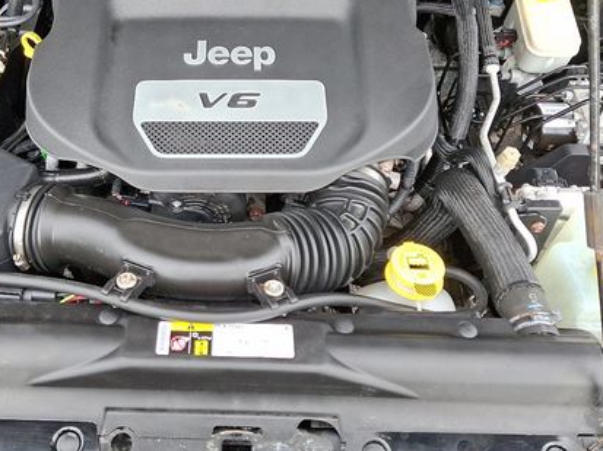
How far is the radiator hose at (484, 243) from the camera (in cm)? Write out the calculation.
Edges: (415, 218), (557, 329)
True size ≈ 22.5 cm
Apparent size = √((557 - 415)² + (329 - 218)²) = 180 px
Focal length ≈ 670 px
Distance = focal length × true size / apparent size = 670 × 22.5 / 180 = 83.8 cm
